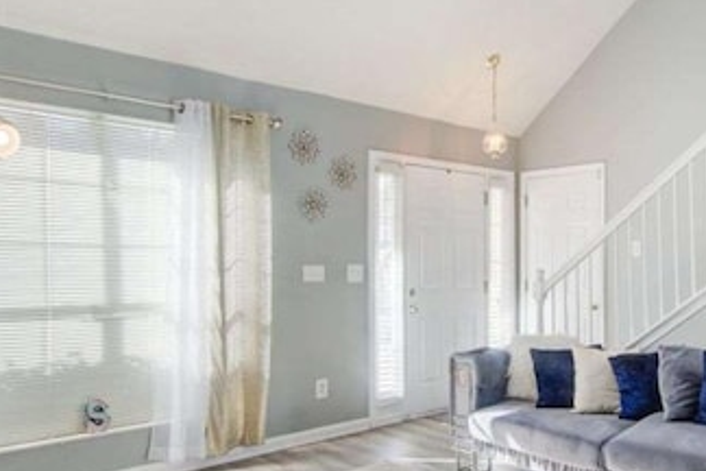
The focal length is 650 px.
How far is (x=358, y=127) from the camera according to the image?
5286 mm

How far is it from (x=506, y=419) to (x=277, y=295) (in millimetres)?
1969

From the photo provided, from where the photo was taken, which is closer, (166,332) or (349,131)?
(166,332)

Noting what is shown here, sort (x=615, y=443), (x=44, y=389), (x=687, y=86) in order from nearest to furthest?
1. (x=615, y=443)
2. (x=44, y=389)
3. (x=687, y=86)

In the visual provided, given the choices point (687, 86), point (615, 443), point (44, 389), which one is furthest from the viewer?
point (687, 86)

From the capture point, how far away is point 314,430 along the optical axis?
4.91 metres

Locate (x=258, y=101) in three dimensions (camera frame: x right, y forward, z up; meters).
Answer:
(-0.61, 4.81, 0.92)

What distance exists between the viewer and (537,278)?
4.58 m

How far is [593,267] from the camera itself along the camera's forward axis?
17.6ft

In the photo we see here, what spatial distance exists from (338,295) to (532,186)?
7.40ft

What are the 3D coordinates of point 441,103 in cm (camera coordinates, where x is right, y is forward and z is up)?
(78, 562, 112)

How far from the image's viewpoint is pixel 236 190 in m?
4.54

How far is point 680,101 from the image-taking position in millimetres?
4843

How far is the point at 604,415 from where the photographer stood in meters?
3.39

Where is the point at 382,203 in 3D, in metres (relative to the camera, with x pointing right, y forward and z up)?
(0.27, 5.39, 0.25)

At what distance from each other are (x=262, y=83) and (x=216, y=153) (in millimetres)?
679

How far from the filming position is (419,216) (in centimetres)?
558

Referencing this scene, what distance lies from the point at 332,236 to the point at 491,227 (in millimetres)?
1770

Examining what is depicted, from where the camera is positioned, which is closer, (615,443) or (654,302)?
(615,443)

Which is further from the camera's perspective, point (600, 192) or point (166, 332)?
point (600, 192)

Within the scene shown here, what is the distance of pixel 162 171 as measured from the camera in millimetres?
4425

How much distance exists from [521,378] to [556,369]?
31 cm

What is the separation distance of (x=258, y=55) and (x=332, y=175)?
100 cm
